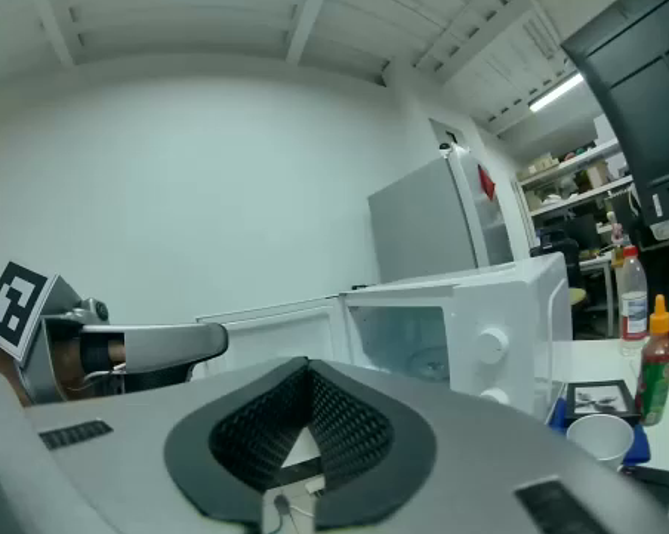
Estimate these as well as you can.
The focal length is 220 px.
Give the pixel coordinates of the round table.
no round table in view
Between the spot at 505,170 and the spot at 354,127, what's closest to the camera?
the spot at 354,127
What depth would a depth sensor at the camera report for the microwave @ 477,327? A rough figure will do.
10 in
